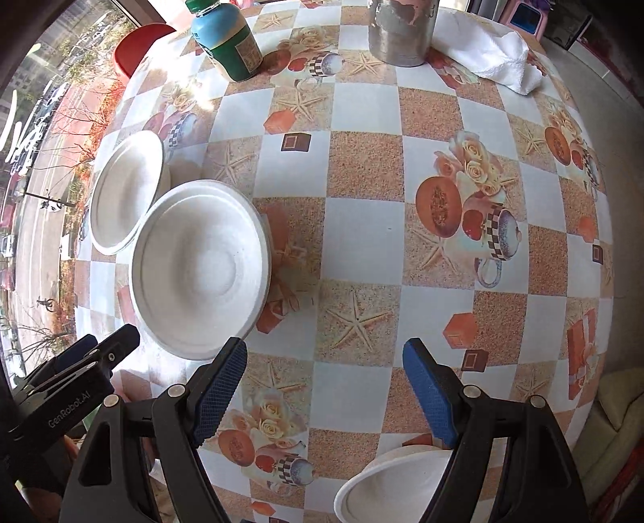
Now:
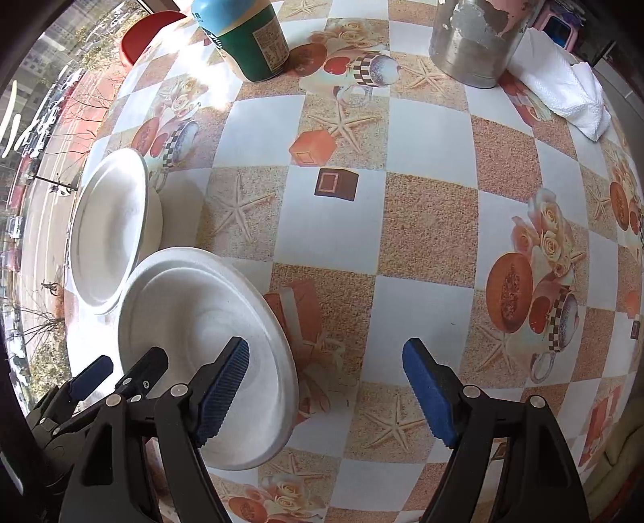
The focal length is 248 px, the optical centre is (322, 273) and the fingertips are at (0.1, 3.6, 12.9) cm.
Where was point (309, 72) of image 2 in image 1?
[277, 71]
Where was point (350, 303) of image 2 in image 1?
[308, 218]
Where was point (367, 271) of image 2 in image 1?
[319, 195]
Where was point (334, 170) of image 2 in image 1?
[294, 134]
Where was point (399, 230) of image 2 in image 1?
[340, 166]
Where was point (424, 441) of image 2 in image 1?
[385, 339]
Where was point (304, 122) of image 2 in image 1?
[273, 106]
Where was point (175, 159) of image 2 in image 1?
[179, 140]
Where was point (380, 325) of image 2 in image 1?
[331, 232]
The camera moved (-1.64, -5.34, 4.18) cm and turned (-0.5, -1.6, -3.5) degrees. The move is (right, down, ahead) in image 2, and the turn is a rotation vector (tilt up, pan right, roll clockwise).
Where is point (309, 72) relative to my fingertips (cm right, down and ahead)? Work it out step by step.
In image 1: (277, 71)
Lens distortion: too large to triangulate
Depth by eye ≈ 12.9 cm
Right of the camera ≈ -0.9 cm
Down from the camera ≈ -13.9 cm
From the fingertips = (right, down, depth) − fingertips = (-0.9, -13.9, 12.9) − (0.1, 3.6, 12.9) = (-1.0, -17.5, 0.0) cm
Between the fingers? no
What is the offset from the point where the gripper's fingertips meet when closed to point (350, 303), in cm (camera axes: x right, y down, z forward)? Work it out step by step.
In image 1: (308, 218)
Lens distortion: small
Without the rotation = (308, 218) rotated by (0.5, 1.6, 3.5) degrees = (318, 215)
Disparity in y = 215 − 303 = -88 px
Pixels from centre = 215 − 273 = -58 px
Depth = (focal length × move down − pixels from centre × move ahead) / disparity = (248 × (-5.34) − (-58) × 4.18) / (-88) = (-1324.32 − (-242.44)) / (-88) = -1081.88 / (-88) = 12.3 cm
Right of the camera = (x − centre x) × depth / focal length = (350 − 322) × 12.3 / 248 = 1.4 cm
Down from the camera = (y − centre y) × depth / focal length = (303 − 273) × 12.3 / 248 = 1.5 cm
From the fingertips = (right, down, depth) − fingertips = (1.4, 1.5, 12.3) − (0.1, 3.6, 12.9) = (1.3, -2.1, -0.6) cm
Between the fingers? no
